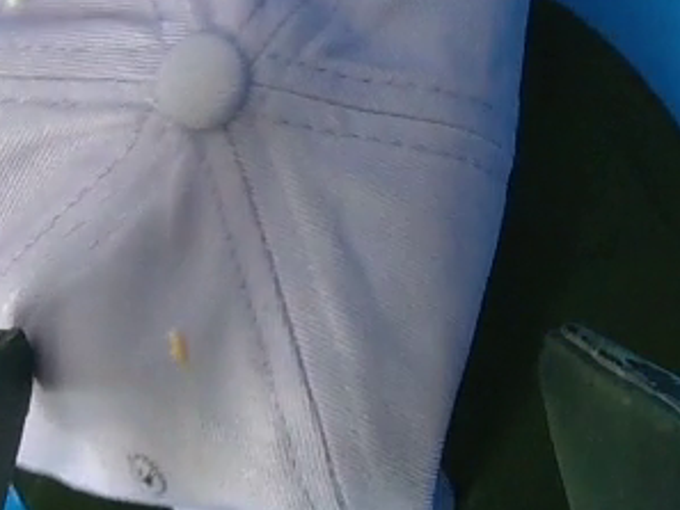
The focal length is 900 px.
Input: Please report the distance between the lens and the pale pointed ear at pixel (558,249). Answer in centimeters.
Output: I can't see the pale pointed ear here.
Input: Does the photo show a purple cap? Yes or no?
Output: Yes.
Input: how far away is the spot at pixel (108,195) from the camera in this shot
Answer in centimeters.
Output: Estimated at 14.7 cm.
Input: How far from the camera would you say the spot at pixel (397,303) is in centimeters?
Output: Roughly 14.9 cm from the viewpoint.
